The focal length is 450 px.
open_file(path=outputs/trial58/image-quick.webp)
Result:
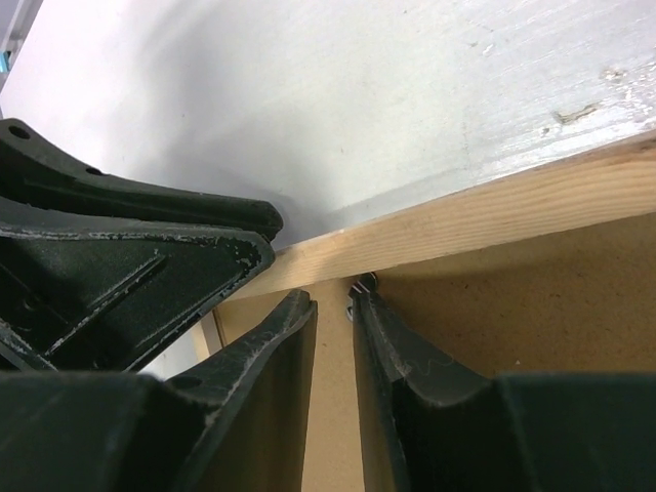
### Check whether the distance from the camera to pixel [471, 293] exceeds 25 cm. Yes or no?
No.

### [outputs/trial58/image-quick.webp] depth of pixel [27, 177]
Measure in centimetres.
17.2 cm.

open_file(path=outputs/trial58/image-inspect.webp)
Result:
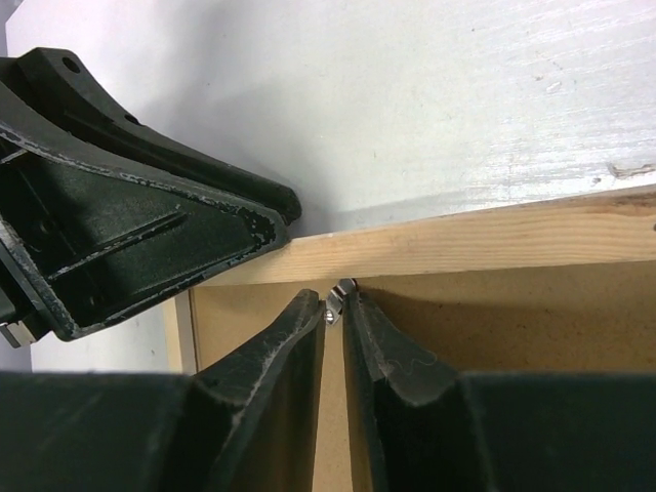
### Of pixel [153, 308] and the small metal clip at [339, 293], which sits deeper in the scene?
Pixel [153, 308].

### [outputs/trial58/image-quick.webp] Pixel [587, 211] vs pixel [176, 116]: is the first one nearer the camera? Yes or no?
Yes.

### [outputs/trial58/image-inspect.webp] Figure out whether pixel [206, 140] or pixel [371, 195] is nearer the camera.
Pixel [371, 195].

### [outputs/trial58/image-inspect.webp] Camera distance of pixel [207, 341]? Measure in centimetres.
22.3 cm.

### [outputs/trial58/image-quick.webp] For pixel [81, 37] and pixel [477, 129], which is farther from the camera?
Pixel [81, 37].

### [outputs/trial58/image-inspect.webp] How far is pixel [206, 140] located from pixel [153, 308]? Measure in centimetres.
11.8 cm.

